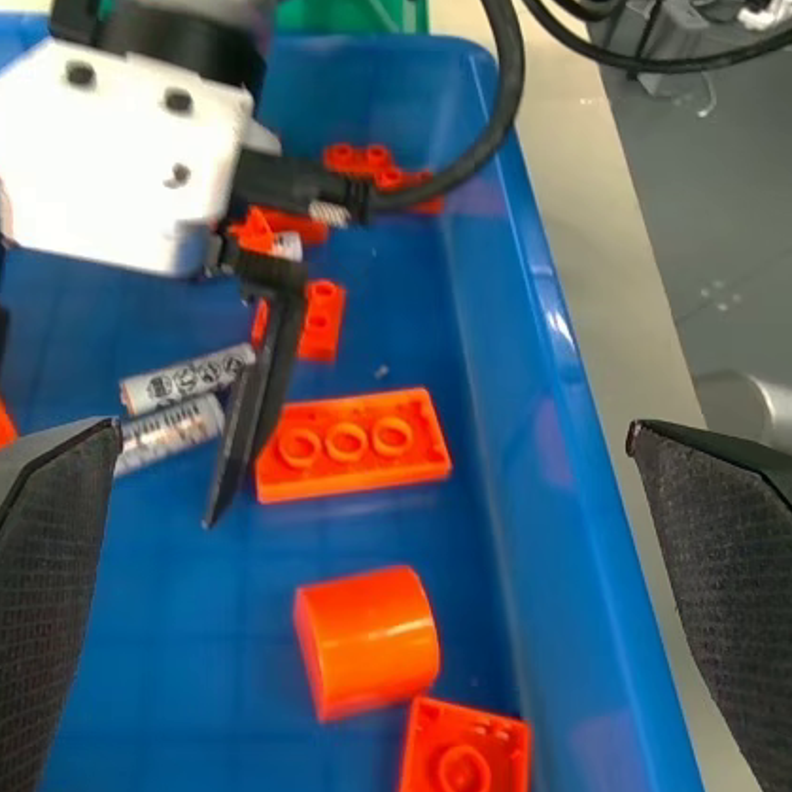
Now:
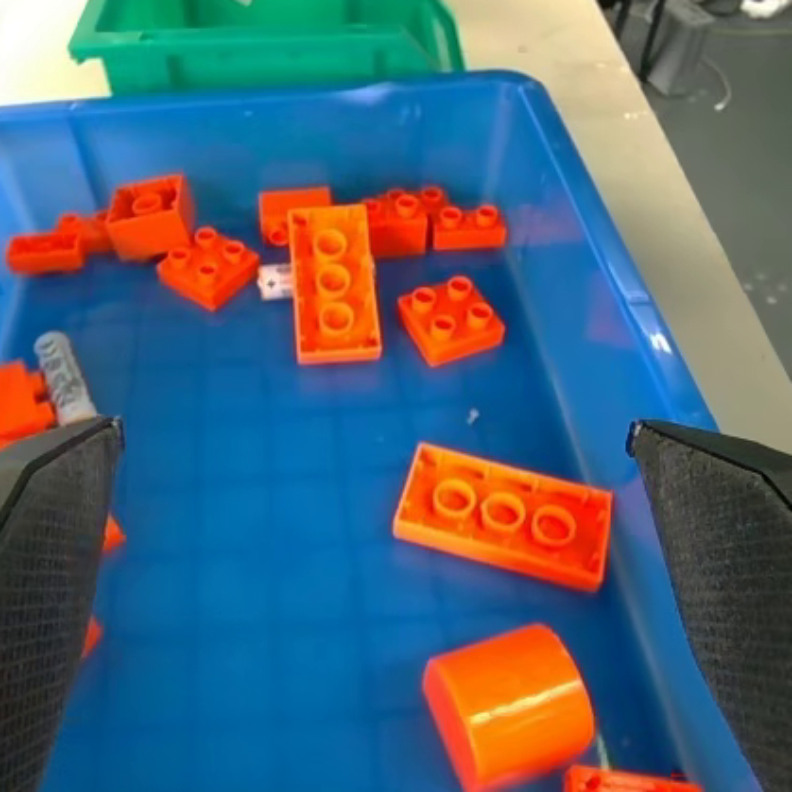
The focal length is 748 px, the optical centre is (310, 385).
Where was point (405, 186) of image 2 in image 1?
[352, 141]
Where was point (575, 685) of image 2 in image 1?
[427, 621]
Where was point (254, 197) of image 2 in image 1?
hidden
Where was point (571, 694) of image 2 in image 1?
[422, 630]
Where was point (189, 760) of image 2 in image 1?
hidden
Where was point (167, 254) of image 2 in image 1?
hidden
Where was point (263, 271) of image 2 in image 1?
hidden
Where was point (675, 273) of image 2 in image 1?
[599, 257]
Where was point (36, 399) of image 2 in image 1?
out of view
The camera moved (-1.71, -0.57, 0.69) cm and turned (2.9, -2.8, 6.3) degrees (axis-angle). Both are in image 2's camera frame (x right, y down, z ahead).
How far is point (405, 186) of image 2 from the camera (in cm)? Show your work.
Match in image 1: (352, 141)
Lens distortion: small
Corrected for the turn = (352, 141) rotated by (-2.9, 2.8, -6.3) degrees = (363, 176)
Parallax in x = 363 - 405 = -42 px
Pixels from centre = 363 - 310 = 53 px
Depth = (focal length * move right - pixels from centre * move ahead) / parallax = (748 * (-1.71) - 53 * 0.69) / (-42) = (-1279.08 - 36.57) / (-42) = -1315.65 / (-42) = 31.3 cm
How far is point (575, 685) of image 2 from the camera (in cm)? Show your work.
Match in image 1: (427, 621)
Lens distortion: small
Corrected for the turn = (427, 621) rotated by (-2.9, 2.8, -6.3) degrees = (495, 649)
Parallax in x = 495 - 575 = -80 px
Pixels from centre = 495 - 310 = 185 px
Depth = (focal length * move right - pixels from centre * move ahead) / parallax = (748 * (-1.71) - 185 * 0.69) / (-80) = (-1279.08 - 127.65) / (-80) = -1406.73 / (-80) = 17.6 cm
